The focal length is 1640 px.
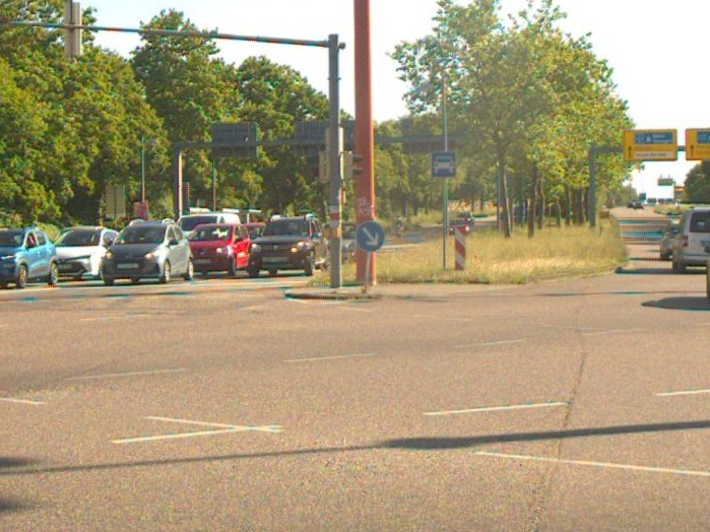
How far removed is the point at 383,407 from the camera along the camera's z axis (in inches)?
517

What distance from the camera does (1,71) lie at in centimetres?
6831

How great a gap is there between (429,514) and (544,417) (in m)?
4.10

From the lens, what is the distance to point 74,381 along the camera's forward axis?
1498 centimetres

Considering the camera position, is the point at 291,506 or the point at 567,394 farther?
the point at 567,394

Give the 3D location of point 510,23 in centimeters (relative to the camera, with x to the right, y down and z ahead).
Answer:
(674, -1006, 7185)

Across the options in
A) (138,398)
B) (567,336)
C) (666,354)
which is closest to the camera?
(138,398)

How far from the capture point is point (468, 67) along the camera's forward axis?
72.6 meters

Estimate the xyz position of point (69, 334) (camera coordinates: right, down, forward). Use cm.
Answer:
(-376, 87, 2148)

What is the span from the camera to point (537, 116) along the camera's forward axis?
240 ft

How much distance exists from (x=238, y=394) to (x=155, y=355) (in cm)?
394

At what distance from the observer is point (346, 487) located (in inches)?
365

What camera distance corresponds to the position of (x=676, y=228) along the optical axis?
51.1 metres

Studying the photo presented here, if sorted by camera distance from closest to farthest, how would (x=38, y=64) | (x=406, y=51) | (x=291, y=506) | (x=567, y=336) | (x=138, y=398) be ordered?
(x=291, y=506) < (x=138, y=398) < (x=567, y=336) < (x=406, y=51) < (x=38, y=64)

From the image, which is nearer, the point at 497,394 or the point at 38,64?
the point at 497,394

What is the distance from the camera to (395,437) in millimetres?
11322

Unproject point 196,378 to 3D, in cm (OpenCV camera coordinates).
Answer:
(-150, 101, 1543)

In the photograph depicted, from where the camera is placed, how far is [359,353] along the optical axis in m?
18.2

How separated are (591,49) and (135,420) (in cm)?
6136

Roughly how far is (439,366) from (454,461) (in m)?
6.71

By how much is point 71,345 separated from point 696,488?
37.5ft

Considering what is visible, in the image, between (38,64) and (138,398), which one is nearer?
(138,398)

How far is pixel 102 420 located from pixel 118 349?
6.70 meters
